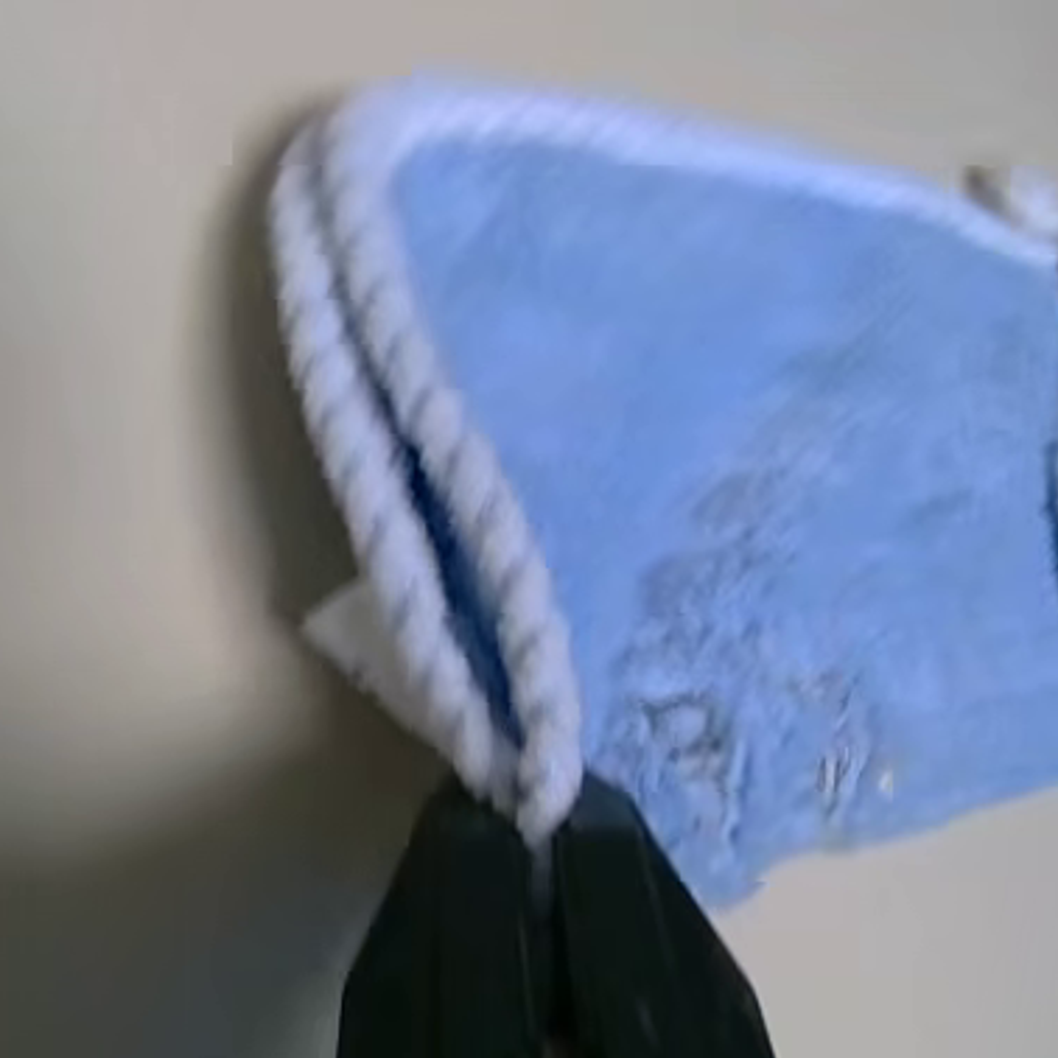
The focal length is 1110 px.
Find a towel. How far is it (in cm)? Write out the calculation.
Location: (832, 502)
Endpoints: (789, 144), (789, 855)
Size in the image = 855 - 144 = 711 px
Real size ~ 9.9 cm
Distance from the camera = focal length * real size / size in the image = 1110 * 9.9 / 711 = 15.5 cm
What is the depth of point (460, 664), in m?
0.109
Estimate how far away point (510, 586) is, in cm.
10.9
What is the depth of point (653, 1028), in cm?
7.8
